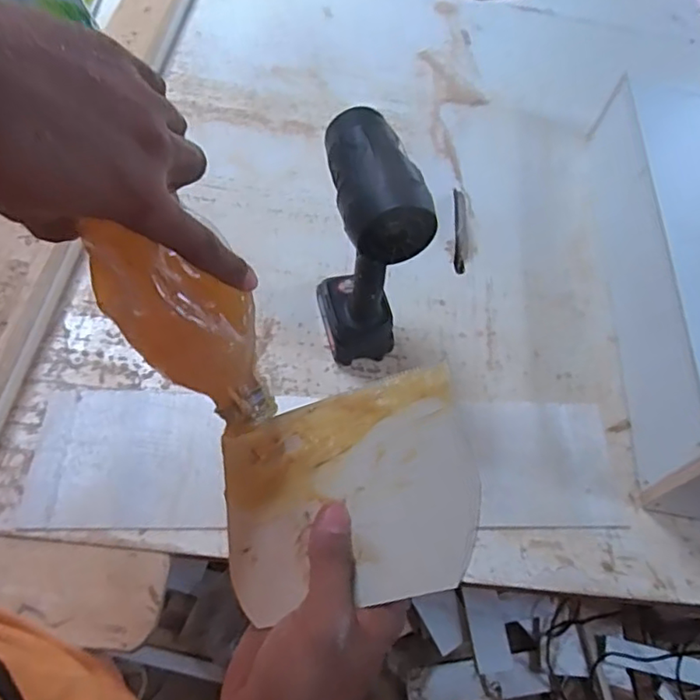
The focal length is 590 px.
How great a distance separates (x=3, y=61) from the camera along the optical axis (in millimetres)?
205

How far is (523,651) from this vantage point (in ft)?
4.197

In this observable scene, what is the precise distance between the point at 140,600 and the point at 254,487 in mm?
281

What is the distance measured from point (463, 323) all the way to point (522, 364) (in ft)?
0.303

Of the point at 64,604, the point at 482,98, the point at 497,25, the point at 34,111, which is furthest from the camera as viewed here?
the point at 497,25

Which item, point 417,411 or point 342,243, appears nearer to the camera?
point 417,411

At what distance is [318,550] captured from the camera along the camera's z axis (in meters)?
0.304

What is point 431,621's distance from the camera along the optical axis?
119.5 centimetres

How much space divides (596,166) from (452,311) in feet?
1.321

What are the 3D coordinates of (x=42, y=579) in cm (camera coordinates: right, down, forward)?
(-28.4, 21.2, 55.1)

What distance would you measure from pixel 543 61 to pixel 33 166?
3.923ft

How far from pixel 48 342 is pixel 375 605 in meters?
0.542

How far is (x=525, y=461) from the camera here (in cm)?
67.0

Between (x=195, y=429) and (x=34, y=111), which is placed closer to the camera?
(x=34, y=111)

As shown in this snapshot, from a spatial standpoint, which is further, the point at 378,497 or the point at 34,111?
the point at 378,497

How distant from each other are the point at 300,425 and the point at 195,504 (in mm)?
293

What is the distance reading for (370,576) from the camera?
1.004 feet

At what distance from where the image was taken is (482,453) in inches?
26.22

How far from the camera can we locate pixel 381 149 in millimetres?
567

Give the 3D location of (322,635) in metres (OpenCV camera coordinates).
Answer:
(-0.013, 0.133, 0.277)

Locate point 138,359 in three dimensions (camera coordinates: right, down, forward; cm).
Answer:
(-24.4, 1.1, 68.5)

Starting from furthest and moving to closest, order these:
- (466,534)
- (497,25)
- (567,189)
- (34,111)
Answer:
1. (497,25)
2. (567,189)
3. (466,534)
4. (34,111)

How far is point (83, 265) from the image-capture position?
73.4cm
